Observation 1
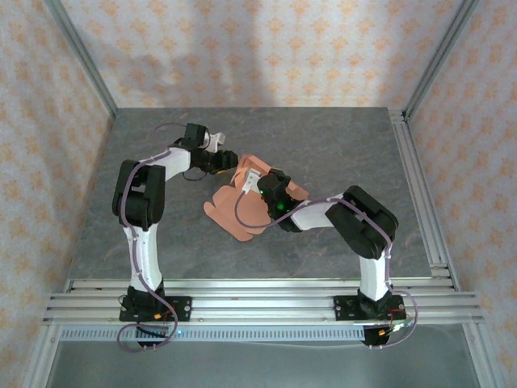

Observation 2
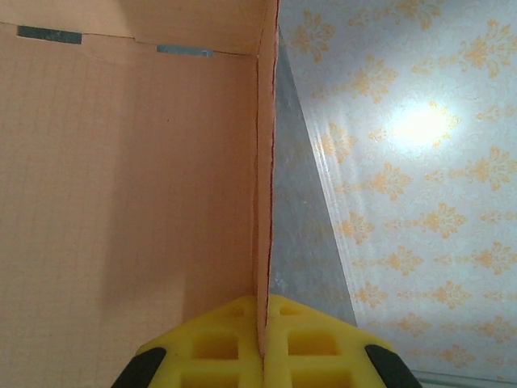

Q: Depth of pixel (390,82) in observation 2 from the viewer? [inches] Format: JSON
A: {"estimate_in": 15.2}
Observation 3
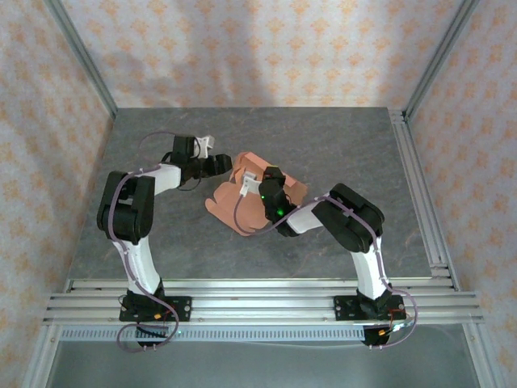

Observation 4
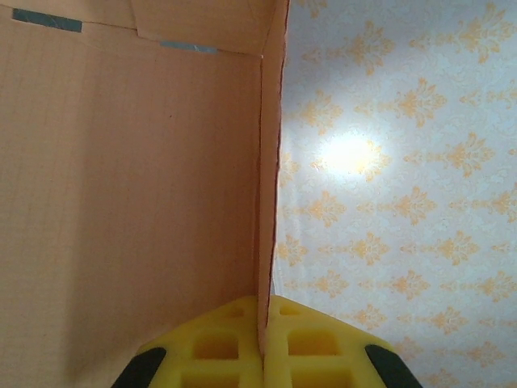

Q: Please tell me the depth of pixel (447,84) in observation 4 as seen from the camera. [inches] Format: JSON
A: {"estimate_in": 14.8}
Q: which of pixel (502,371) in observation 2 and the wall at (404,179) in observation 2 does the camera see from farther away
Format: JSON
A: {"estimate": "pixel (502,371) in observation 2"}
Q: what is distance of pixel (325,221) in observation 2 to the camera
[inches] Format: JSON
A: {"estimate_in": 18.8}
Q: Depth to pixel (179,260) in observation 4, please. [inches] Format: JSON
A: {"estimate_in": 4.3}
